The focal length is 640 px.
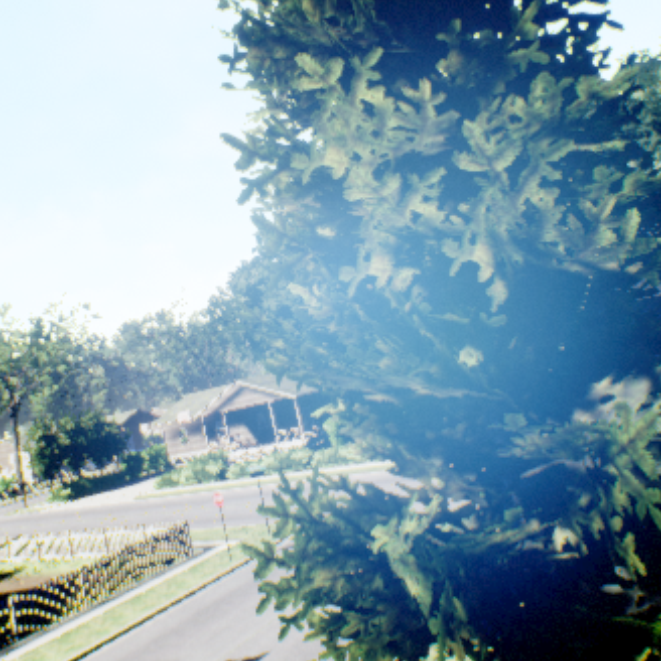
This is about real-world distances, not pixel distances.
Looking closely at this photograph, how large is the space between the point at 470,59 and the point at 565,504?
192 inches

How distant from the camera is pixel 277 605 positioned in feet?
27.7

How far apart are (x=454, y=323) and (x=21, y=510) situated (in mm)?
56716

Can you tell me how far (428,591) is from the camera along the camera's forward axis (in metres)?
5.57

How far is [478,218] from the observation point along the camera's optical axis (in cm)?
619

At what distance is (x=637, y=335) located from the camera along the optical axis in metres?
7.34

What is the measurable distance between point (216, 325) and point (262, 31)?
39.6m

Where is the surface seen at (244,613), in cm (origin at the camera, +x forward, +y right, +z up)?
(1779, -236, -733)

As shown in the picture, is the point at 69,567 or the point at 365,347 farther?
the point at 69,567

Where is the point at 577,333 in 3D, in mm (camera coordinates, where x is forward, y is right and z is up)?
(7480, 2666, 20)

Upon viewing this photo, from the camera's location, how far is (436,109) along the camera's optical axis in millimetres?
8431

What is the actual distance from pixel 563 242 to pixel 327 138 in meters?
2.64

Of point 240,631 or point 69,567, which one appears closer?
point 240,631

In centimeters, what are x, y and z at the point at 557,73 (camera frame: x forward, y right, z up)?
(769, 266, 308)

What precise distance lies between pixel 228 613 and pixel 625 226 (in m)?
15.3

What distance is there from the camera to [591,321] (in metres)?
7.36

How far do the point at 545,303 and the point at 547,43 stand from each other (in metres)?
3.42

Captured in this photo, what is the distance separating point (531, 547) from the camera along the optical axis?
8.02 m

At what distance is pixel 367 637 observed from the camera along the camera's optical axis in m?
7.40

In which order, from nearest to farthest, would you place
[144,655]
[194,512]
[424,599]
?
[424,599] → [144,655] → [194,512]

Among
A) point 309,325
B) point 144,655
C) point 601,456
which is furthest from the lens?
point 144,655

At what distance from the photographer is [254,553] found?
9011 mm

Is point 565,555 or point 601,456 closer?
point 601,456
